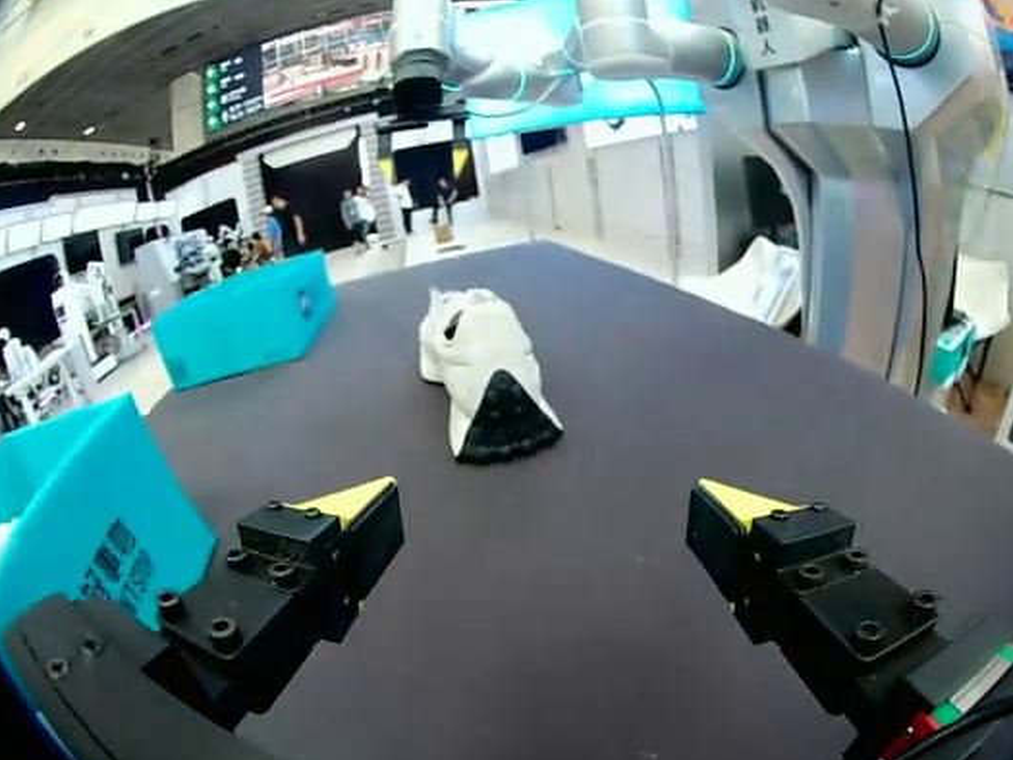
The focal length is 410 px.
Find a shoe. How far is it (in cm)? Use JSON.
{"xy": [479, 363], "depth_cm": 28.9}
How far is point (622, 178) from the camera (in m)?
4.40
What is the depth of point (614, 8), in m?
0.49
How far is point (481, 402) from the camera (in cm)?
29.1
